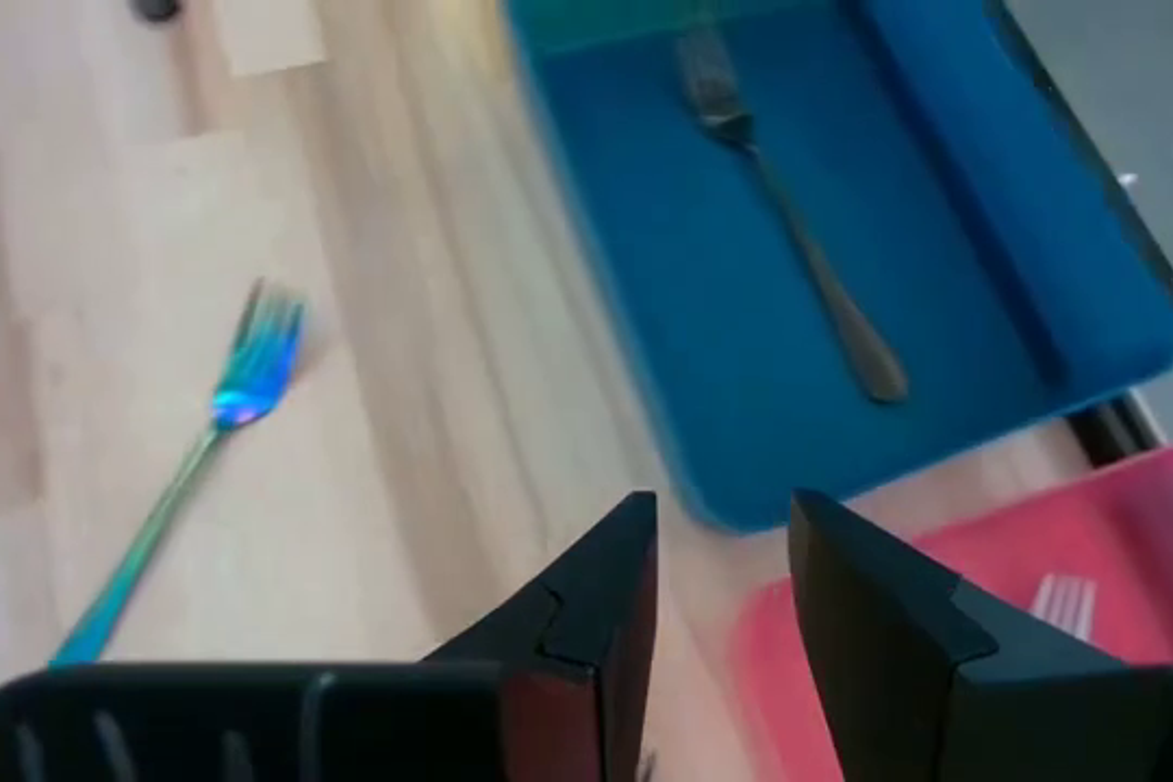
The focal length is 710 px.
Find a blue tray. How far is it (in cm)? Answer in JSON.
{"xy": [946, 187], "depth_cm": 32.4}
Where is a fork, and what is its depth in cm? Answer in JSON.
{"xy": [257, 372], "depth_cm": 26.6}
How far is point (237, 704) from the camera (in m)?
0.035
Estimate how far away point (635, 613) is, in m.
0.072
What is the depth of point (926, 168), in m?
0.330
